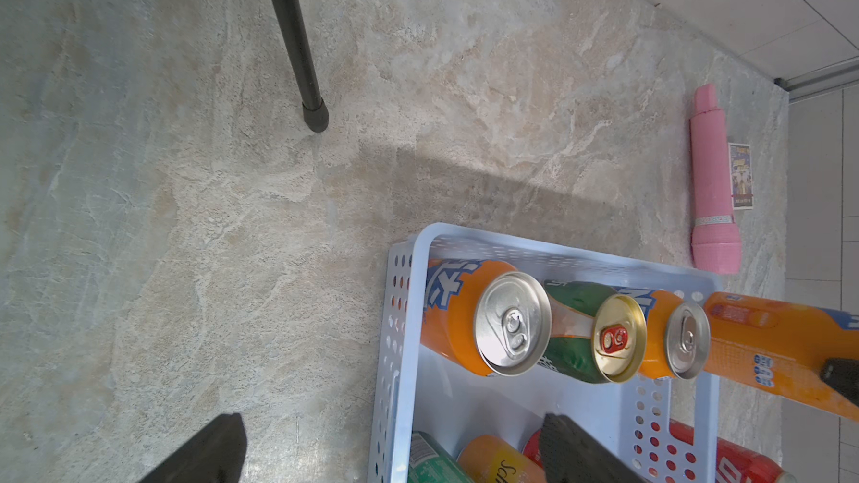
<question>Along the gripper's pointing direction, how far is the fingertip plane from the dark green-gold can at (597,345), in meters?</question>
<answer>0.091 m</answer>
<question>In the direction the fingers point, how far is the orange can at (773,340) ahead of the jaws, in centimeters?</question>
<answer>13.8 cm</answer>
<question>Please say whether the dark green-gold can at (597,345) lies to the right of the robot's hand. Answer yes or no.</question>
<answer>Yes</answer>
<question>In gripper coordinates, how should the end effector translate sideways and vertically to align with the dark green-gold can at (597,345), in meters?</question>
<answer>Right 0.128 m, down 0.057 m</answer>
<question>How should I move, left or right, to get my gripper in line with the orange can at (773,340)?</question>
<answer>Right</answer>
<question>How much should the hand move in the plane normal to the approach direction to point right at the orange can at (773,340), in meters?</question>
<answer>Right 0.310 m, down 0.095 m</answer>
